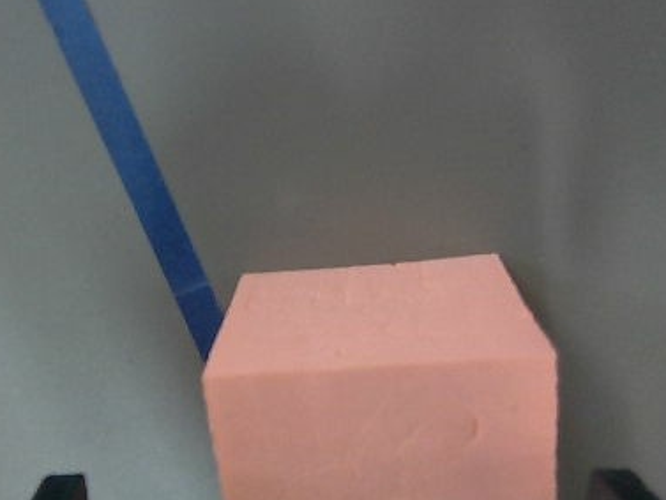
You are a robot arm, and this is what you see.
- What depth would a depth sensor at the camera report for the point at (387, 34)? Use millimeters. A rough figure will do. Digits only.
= 185
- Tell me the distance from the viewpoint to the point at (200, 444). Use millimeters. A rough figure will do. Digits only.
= 217
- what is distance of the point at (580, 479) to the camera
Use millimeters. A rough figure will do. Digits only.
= 217
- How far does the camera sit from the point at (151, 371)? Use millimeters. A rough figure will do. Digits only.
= 210
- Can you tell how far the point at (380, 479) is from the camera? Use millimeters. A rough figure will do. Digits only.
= 150
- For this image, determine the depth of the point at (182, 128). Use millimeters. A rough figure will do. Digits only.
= 191
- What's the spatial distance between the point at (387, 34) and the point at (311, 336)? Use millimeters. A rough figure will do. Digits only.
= 71
